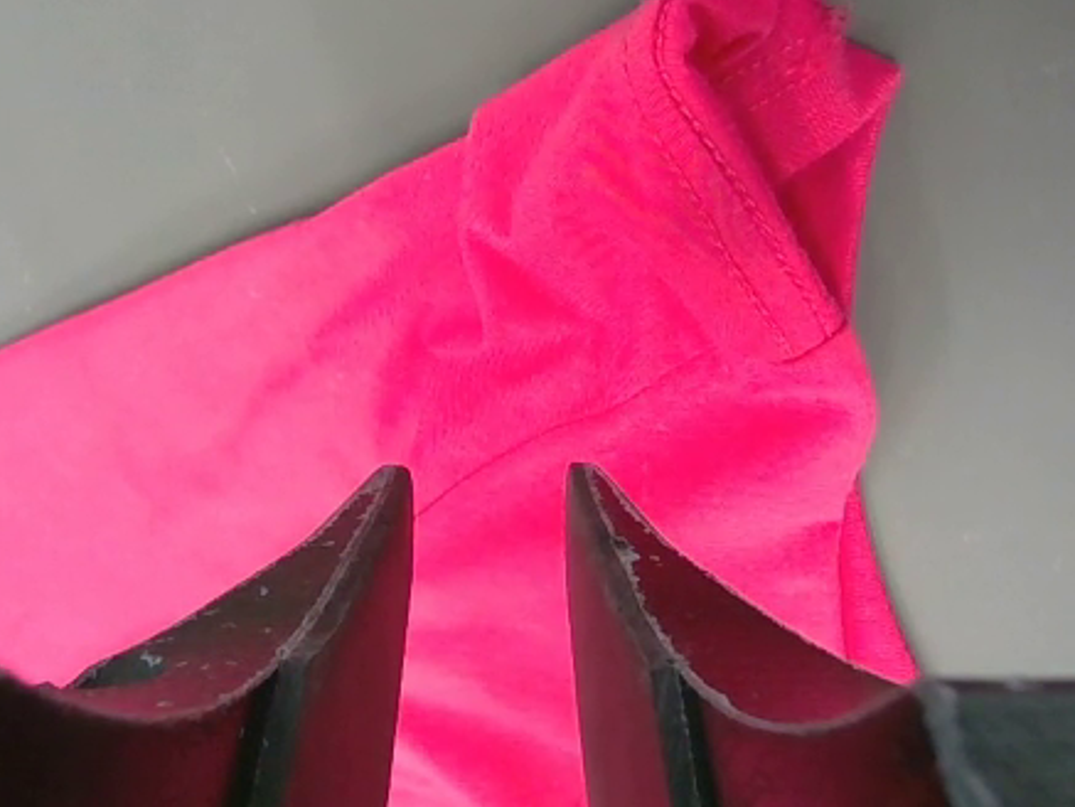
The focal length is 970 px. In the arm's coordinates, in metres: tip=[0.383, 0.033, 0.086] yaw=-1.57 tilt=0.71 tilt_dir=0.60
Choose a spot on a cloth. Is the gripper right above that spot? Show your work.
Cloth: at (606, 281)
Going straight down, the gripper lands at: (611, 375)
Error right in the image ≈ 0.001 m
Error up in the image ≈ 0.023 m
Image right, in the arm's axes = (cos(yaw), sin(yaw)) = (cos(-1.57), sin(-1.57)) = (0.001, -1.000)
Image up, in the arm's axes = (-sin(yaw), cos(yaw)) = (1.000, 0.001)
Move = error right × image right + error up × image up = 0.001 × (0.001, -1.000) + 0.023 × (1.000, 0.001) = (0.023, -0.001) m
Goal = tip + move = (0.383, 0.033) + (0.023, -0.001) = (0.406, 0.032) m
Distance to move = √(0.023² + (-0.001)²) = 0.023 m
Lined up (within 0.02 m)? 0.023 ≥ 0.02, so no
